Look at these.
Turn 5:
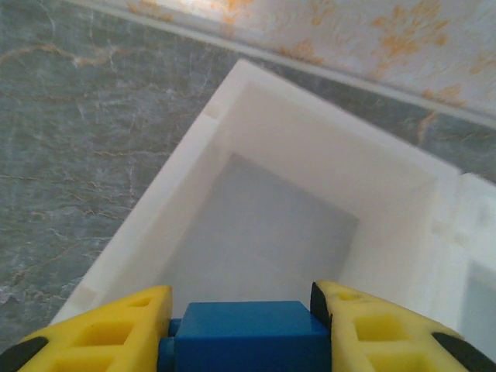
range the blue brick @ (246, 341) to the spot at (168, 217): 77 mm
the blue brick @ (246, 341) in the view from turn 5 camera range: 62 mm
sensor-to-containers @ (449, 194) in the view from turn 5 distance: 137 mm
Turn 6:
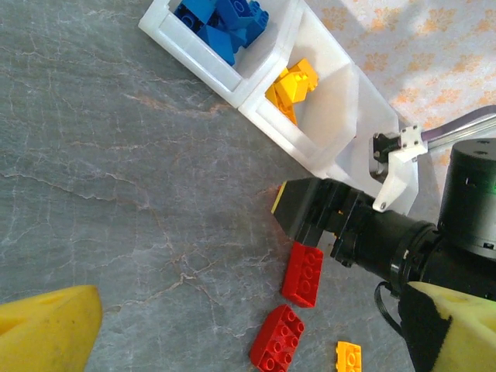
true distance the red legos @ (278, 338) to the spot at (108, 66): 287 mm
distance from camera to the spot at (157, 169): 270 mm
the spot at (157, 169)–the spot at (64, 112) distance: 83 mm
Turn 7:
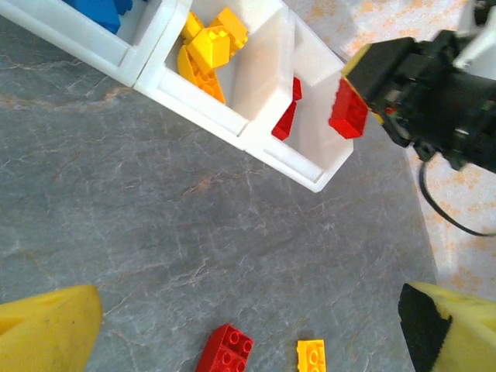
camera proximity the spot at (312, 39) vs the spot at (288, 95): the spot at (288, 95)
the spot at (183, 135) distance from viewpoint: 301 mm
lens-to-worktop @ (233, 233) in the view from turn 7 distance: 306 mm
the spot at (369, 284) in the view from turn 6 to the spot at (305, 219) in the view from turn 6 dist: 230 mm
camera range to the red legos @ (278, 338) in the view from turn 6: 275 mm
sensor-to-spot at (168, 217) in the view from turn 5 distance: 130 mm
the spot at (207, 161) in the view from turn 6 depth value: 309 mm
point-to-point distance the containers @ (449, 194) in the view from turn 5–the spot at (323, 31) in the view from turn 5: 181 mm
